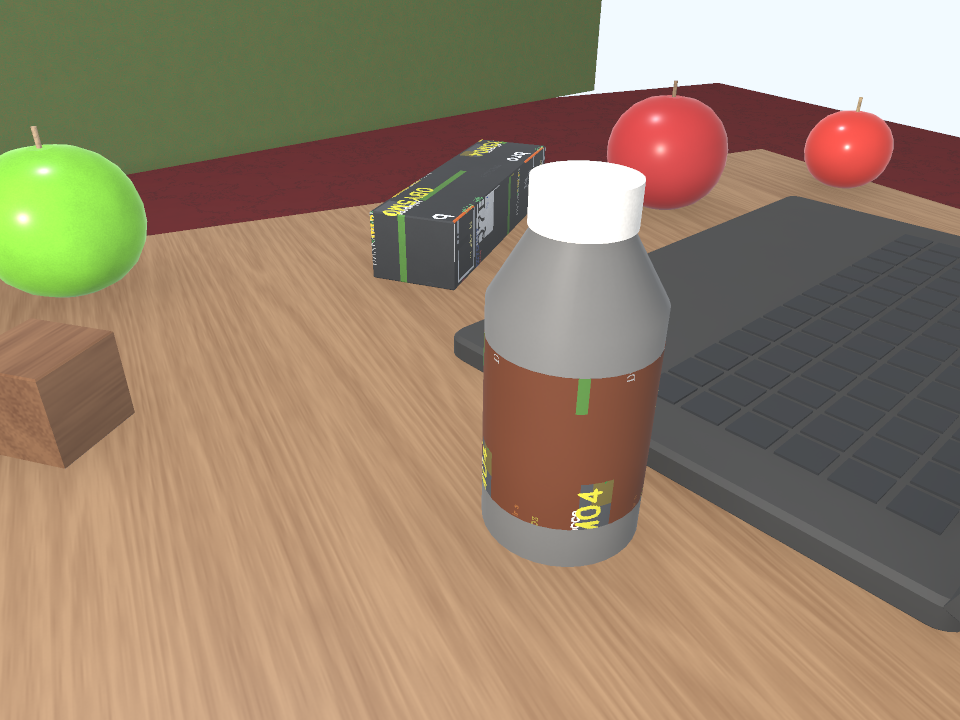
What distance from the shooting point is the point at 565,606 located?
0.694 feet

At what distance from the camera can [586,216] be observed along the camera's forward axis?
0.594 ft

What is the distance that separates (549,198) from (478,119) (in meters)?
4.724

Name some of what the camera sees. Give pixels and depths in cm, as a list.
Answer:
- bottle [572,369]: 19.0 cm

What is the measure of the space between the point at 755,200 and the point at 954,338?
9.41 inches

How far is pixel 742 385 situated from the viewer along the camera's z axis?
293mm

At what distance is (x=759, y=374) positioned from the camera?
0.985 feet

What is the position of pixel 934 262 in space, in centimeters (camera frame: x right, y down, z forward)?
(25.1, -5.4, 40.7)

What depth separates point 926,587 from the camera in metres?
0.204

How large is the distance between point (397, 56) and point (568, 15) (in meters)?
1.502

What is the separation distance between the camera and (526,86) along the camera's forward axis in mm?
5101

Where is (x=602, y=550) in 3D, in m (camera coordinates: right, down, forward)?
(0.037, 0.058, 0.225)

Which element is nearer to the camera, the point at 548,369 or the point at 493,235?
the point at 548,369

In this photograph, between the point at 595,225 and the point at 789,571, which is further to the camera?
the point at 789,571

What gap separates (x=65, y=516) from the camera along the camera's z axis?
24.2 centimetres

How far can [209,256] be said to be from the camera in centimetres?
43.7

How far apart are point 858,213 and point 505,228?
0.762 feet

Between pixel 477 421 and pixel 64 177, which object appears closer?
pixel 477 421
